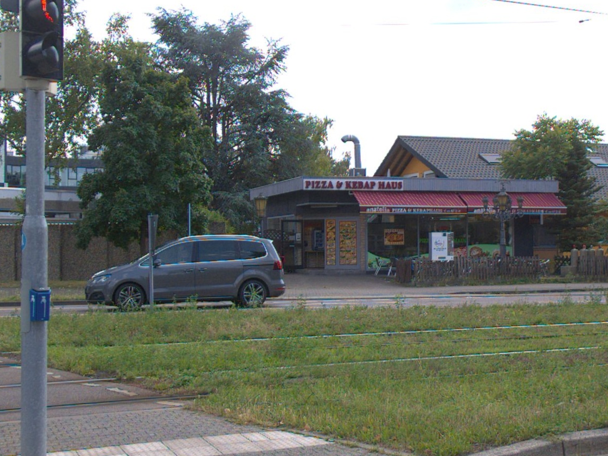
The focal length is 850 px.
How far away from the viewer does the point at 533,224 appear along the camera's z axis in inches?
1514

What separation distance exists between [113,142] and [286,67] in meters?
36.2

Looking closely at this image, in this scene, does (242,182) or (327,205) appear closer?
(327,205)

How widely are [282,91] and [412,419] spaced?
57.5 metres

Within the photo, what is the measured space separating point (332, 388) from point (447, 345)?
4.21m

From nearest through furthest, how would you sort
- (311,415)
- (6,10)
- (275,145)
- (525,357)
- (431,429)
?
(6,10) → (431,429) → (311,415) → (525,357) → (275,145)

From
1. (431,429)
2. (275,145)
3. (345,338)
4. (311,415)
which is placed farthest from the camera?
(275,145)

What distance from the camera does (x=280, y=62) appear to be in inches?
2551

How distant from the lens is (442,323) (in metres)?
15.0

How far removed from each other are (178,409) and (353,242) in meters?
29.8

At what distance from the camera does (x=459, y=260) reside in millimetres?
32379

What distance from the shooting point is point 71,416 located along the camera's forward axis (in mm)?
7307

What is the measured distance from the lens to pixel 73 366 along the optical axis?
34.1 ft

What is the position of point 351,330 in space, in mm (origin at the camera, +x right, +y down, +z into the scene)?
(817, 1663, 14453)

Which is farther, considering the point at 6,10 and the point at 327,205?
the point at 327,205

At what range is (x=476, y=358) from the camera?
10.4 m

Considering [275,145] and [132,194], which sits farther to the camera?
[275,145]

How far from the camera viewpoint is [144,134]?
1194 inches

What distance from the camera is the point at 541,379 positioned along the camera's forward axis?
8473mm

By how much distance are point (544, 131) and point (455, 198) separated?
22.2 feet

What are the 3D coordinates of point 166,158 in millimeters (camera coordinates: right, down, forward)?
(-4855, -2344, 30655)

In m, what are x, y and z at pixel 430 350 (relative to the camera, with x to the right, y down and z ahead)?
(1.75, 1.62, 11.68)

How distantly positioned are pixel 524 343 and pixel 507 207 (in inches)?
962
